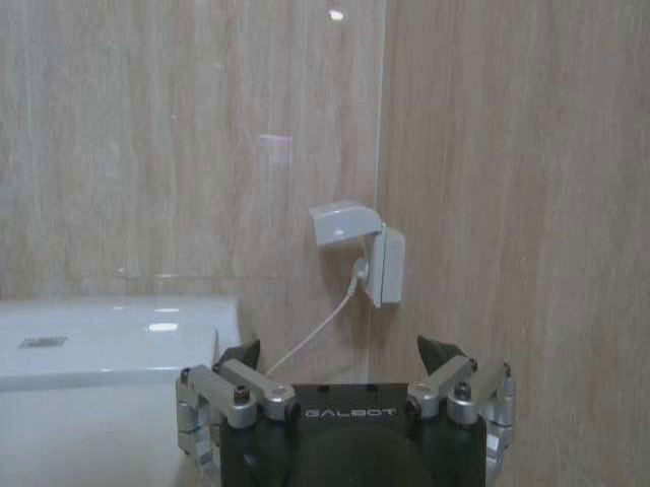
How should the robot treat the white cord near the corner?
It should avoid snagging or pulling the cord, since that could yank its plug from the wall.

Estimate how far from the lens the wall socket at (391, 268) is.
about 465 millimetres

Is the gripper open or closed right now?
The gripper is open, with its two fingers spread well apart.

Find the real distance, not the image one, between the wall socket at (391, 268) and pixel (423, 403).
about 355 millimetres

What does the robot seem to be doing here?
It seems to be working in a bathroom with its gripper empty, but the exact task isn't clear from this view.

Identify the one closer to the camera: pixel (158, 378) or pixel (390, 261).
pixel (158, 378)

